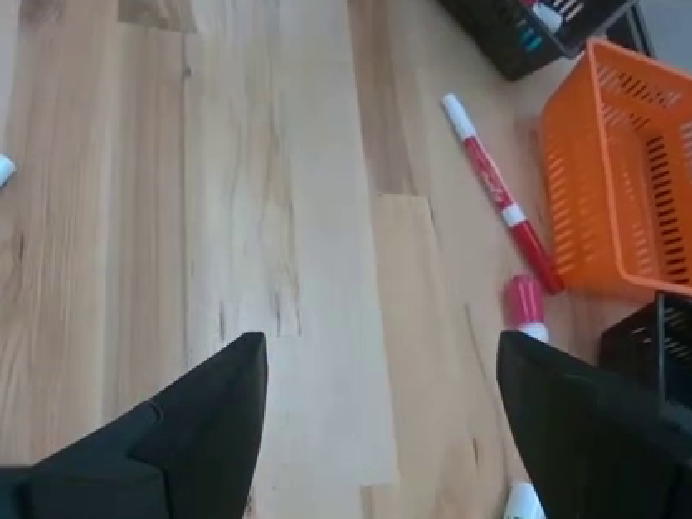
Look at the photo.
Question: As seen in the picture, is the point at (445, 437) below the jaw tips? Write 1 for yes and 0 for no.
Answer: 1.

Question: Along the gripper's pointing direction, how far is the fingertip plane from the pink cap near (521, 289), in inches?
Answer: 6.9 in or so.

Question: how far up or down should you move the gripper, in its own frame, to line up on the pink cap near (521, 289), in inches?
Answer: The up/down move of the end effector in its own frame that lines it up with the pink cap near (521, 289) is 2.6 in down.

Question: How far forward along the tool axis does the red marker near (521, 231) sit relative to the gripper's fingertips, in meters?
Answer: Something like 0.206 m.

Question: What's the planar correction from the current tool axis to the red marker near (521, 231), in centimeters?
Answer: Move the gripper 10.2 cm right and 4.2 cm down.

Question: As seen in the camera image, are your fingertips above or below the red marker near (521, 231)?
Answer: In the camera image, the fingertips are below the red marker near (521, 231).

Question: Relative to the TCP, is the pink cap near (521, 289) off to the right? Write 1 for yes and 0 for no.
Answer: 1

